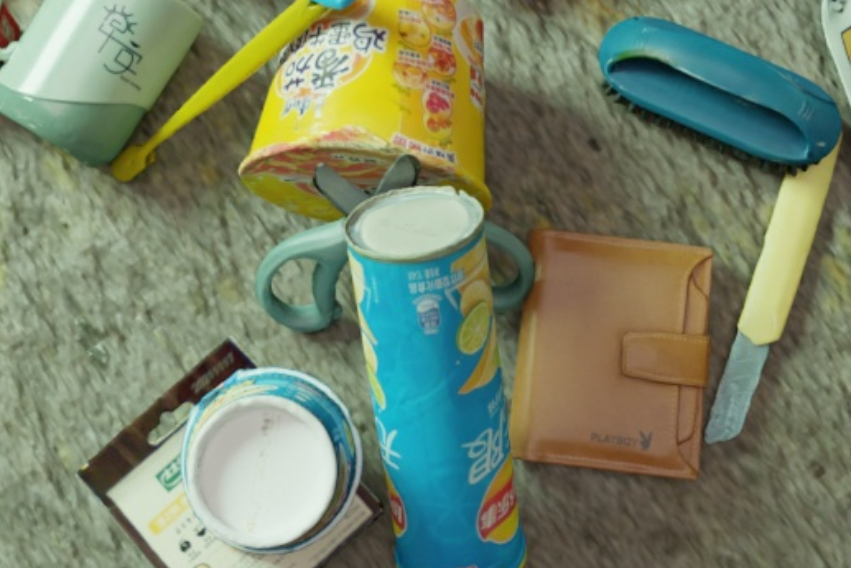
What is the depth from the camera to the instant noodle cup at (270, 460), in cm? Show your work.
Opposite edges: (270, 367), (270, 554)
True span parallel to the image plane ≈ 9.3 cm
Apparent span = 554 - 367 = 187 px
Focal length ≈ 1510 px
Depth = focal length * true span / apparent span = 1510 * 9.3 / 187 = 75.1 cm
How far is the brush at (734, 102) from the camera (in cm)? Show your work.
Opposite edges: (601, 40), (837, 143)
True span parallel to the image plane ≈ 14.6 cm
Apparent span = sqrt((837 - 601)^2 + (143 - 40)^2) = 257 px
Depth = focal length * true span / apparent span = 1510 * 14.6 / 257 = 85.8 cm
